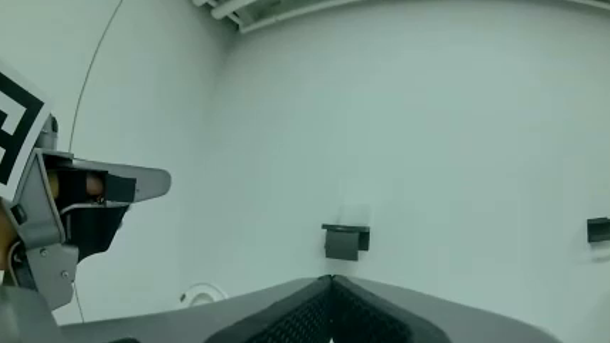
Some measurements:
I'm curious how wide the holder is. Give it in centimeters. Just the number.

17.1

